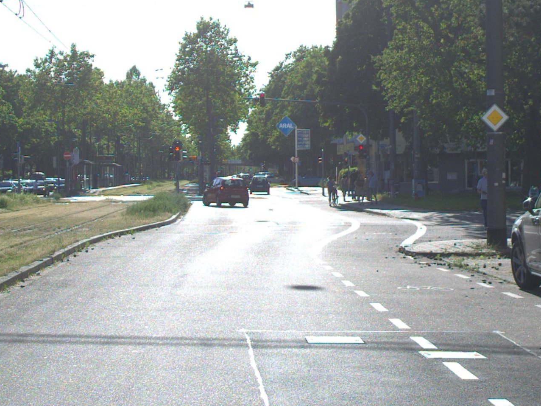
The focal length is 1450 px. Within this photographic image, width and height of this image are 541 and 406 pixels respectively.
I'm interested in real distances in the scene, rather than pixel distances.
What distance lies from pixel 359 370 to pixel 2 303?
273 inches

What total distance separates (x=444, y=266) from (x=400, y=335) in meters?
12.6

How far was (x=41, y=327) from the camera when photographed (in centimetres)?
1446

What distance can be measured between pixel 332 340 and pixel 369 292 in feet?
20.2

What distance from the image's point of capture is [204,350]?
12.7 metres

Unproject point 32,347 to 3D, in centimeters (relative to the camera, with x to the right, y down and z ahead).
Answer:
(-212, 127, 1287)

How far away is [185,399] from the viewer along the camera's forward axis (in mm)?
9743

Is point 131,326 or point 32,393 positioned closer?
point 32,393

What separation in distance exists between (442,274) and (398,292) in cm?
441

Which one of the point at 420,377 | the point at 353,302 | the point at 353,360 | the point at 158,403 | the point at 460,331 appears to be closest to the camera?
the point at 158,403

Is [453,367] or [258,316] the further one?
[258,316]

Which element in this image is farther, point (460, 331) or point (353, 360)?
point (460, 331)

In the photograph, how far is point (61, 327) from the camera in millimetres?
14599

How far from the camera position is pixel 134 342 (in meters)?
13.3

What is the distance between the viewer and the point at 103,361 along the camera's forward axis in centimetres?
1182

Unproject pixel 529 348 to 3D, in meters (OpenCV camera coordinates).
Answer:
(2.33, 1.30, 13.12)

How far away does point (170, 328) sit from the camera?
48.0 ft

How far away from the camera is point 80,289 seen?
1948cm

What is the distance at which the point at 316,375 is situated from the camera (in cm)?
1103

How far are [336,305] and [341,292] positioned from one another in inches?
73.9

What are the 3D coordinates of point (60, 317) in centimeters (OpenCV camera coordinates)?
(-225, 122, 1557)

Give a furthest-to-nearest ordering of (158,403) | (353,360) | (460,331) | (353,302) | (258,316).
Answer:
1. (353,302)
2. (258,316)
3. (460,331)
4. (353,360)
5. (158,403)

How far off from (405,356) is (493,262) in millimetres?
15186
